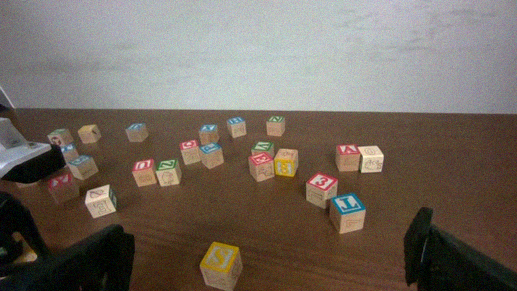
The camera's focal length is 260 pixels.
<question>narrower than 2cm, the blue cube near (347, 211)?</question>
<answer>No</answer>
